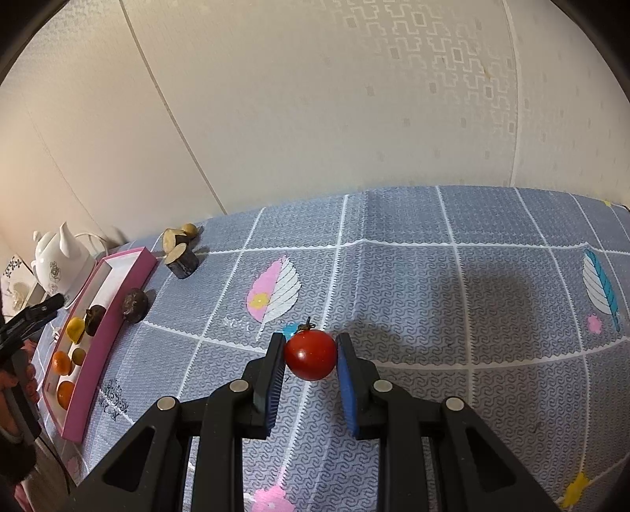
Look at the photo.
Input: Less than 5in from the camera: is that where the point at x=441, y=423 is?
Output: Yes.
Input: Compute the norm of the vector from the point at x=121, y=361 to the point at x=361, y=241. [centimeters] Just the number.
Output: 29.1
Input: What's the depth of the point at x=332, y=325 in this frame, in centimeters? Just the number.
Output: 16.8
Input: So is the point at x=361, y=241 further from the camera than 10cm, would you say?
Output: Yes.
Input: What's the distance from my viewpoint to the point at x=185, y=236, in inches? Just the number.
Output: 11.3
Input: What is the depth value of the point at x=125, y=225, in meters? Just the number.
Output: 0.395
